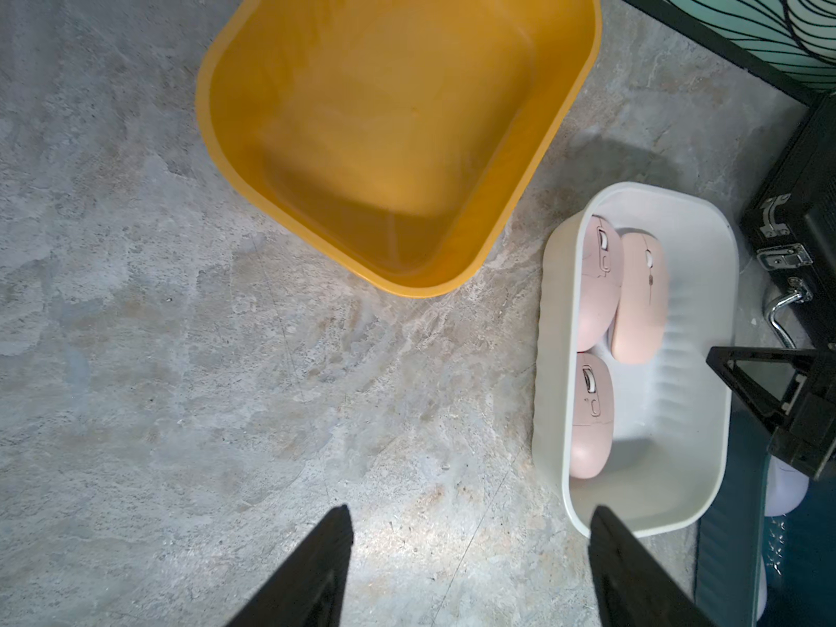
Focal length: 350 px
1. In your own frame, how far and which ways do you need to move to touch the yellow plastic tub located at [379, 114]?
6.5 cm left; 9.8 cm up; 22.7 cm forward
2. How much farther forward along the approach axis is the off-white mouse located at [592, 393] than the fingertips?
17.8 cm
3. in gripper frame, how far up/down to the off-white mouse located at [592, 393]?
9.9 cm down
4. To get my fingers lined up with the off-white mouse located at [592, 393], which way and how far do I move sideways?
10.5 cm right
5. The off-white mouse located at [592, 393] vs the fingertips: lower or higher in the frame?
higher
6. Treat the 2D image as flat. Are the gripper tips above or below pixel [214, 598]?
above
